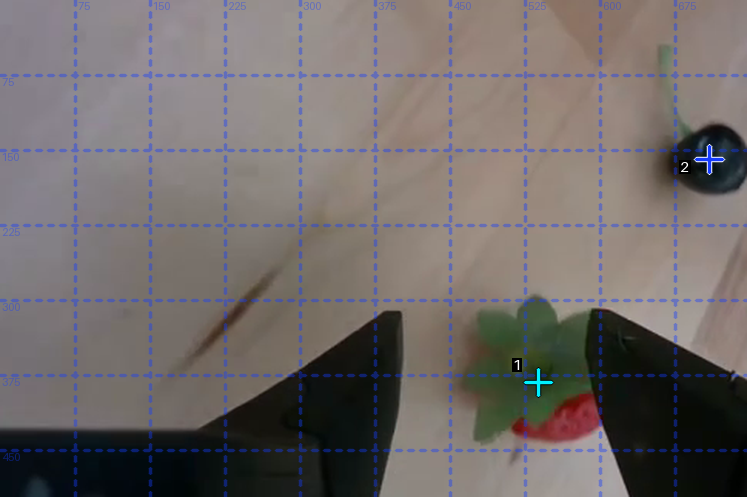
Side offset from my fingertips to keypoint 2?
78 mm right.
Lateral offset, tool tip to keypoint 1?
15 mm right.
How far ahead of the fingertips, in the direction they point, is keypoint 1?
Approx. 8 mm.
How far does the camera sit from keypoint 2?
Approx. 160 mm.
